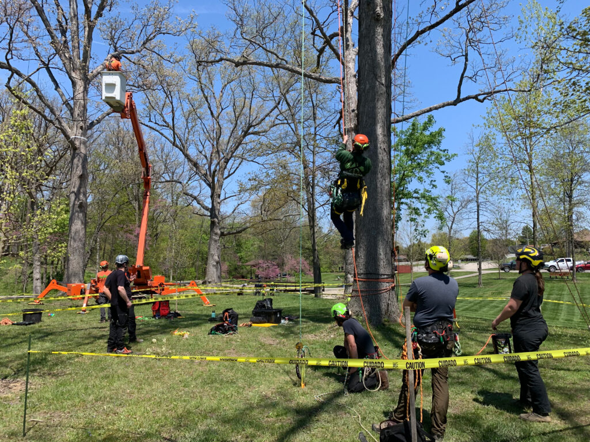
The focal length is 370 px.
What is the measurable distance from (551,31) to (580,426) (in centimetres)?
1412

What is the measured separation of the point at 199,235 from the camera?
49.6 m

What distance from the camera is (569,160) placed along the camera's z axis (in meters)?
28.8

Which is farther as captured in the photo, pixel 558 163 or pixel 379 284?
pixel 558 163

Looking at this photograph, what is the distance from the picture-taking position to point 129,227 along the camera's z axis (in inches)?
1439

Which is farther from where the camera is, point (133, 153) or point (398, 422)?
point (133, 153)

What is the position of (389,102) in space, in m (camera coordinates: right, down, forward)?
(2.41, -3.02, 9.55)

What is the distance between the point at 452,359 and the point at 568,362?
4639 mm

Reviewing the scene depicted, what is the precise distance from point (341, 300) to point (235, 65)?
15003 millimetres

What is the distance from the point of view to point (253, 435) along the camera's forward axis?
429 cm

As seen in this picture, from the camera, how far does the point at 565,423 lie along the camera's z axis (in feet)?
14.5

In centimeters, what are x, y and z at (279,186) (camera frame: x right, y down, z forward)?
(-101, -230, 2472)

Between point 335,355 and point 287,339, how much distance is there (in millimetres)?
3091

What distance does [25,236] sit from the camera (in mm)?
10984

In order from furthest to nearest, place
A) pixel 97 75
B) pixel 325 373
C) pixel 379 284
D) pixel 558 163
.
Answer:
1. pixel 558 163
2. pixel 97 75
3. pixel 379 284
4. pixel 325 373

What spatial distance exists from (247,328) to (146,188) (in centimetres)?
655

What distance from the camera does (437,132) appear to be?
95.5 ft

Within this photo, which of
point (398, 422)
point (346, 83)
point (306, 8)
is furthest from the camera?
point (306, 8)

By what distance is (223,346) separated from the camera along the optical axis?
336 inches

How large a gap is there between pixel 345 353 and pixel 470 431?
80.9 inches

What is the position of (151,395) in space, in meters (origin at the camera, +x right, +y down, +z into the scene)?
(-2.12, 2.58, 5.54)

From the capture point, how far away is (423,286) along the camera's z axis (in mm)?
4180
